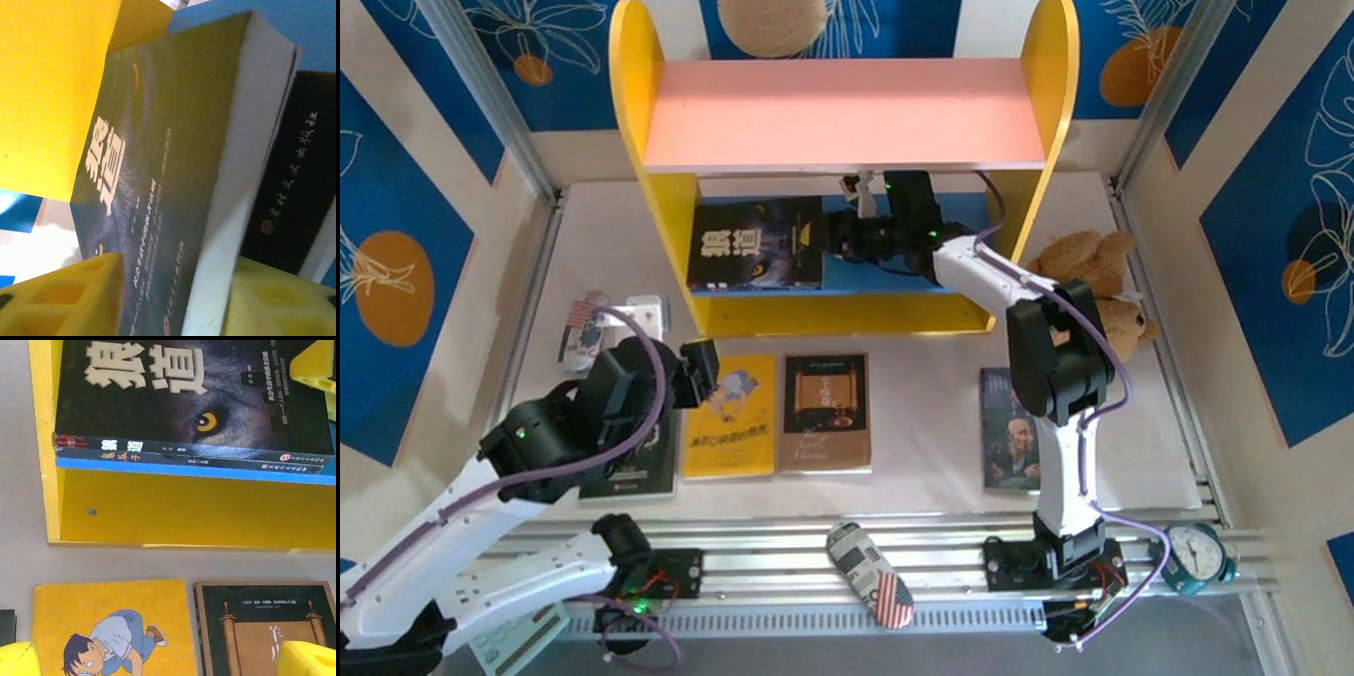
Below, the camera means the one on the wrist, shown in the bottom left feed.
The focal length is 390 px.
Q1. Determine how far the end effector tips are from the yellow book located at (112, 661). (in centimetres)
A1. 26.6 cm

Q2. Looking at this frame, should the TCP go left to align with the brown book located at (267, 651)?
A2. no

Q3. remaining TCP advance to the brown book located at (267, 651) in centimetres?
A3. 20.7 cm

